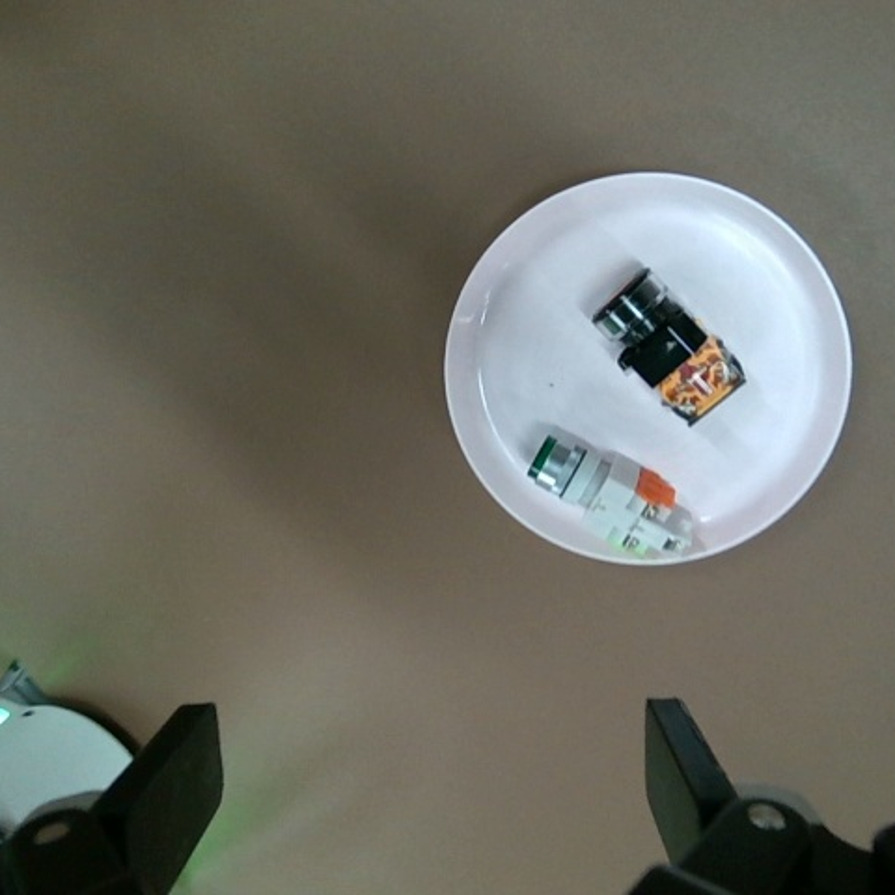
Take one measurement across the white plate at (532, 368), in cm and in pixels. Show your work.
Real size ≈ 18.6 cm
Edge pixels: (446, 369), (851, 369)
Apparent size = 851 − 446 = 405 px
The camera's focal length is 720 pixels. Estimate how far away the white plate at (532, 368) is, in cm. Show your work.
Distance = focal length × real size / apparent size = 720 × 18.6 / 405 = 33.1 cm
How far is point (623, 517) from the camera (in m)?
0.338
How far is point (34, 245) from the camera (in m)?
0.424
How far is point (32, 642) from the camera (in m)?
0.532
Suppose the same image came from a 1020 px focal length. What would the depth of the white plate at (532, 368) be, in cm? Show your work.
Distance = focal length × real size / apparent size = 1020 × 18.6 / 405 = 46.8 cm
